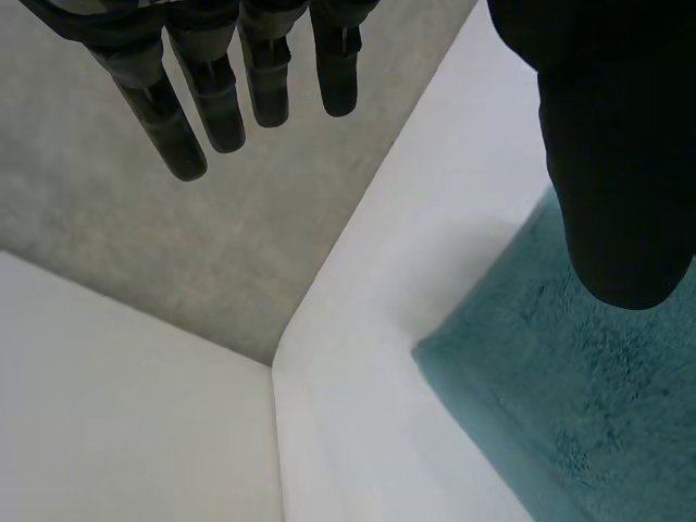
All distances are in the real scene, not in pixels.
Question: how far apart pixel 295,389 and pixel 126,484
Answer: It comes to 17.8 cm.

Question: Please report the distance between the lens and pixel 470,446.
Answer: 19.3 cm.

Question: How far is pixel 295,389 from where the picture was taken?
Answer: Roughly 43.8 cm.

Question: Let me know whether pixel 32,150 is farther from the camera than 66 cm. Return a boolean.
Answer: false

